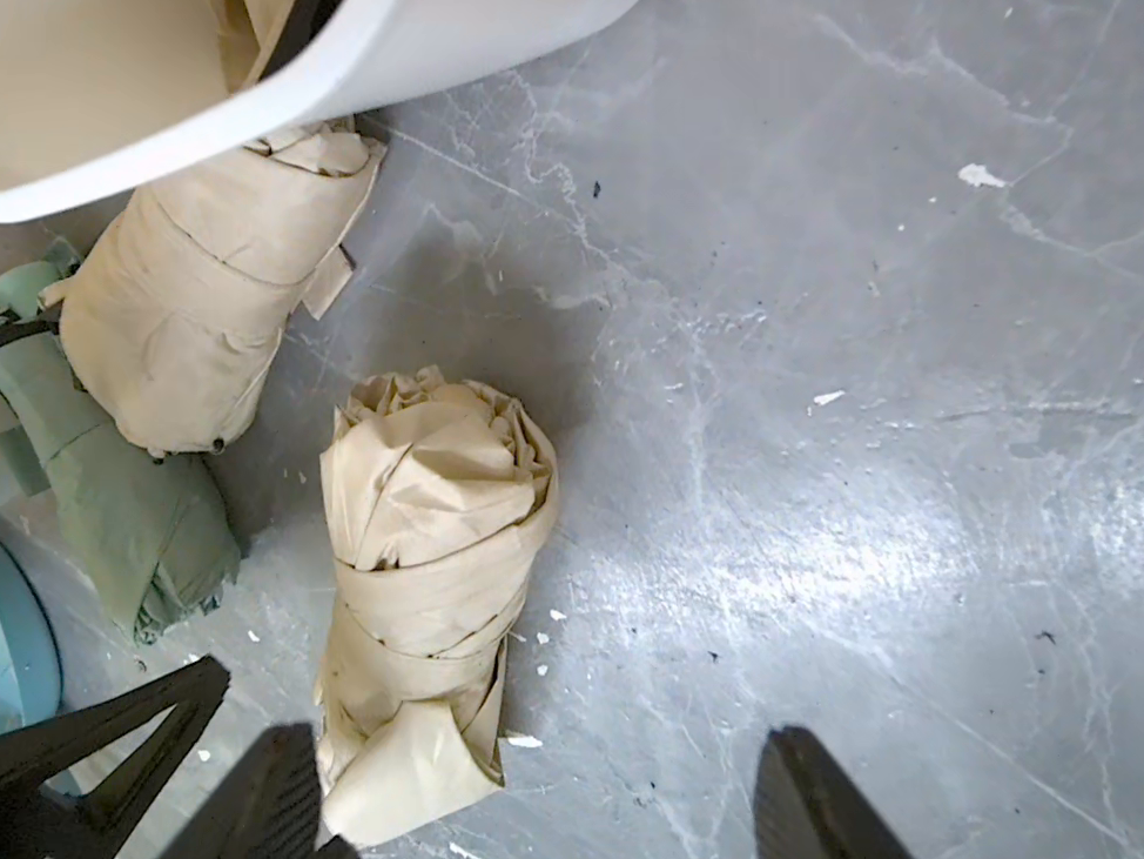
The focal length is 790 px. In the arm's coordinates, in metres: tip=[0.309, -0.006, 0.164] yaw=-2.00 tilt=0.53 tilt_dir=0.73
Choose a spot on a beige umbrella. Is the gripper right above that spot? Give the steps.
Beige umbrella: pixel (438, 458)
Spot straight below the gripper: (786, 373)
Offset right in the image ≈ -0.081 m
Offset up in the image ≈ -0.020 m
Image right, in the arm's axes = (cos(yaw), sin(yaw)) = (cos(-2.00), sin(-2.00)) = (-0.416, -0.909)
Image up, in the arm's axes = (-sin(yaw), cos(yaw)) = (0.909, -0.416)
Move = offset right × image right + offset up × image up = -0.081 × (-0.416, -0.909) + (-0.020) × (0.909, -0.416) = (0.016, 0.082) m
Goal = tip + move = (0.309, -0.006) + (0.016, 0.082) = (0.325, 0.076) m
Length of the move = √(0.016² + 0.082²) = 0.084 m
Lined up (within 0.02 m)? 0.084 ≥ 0.02, so no
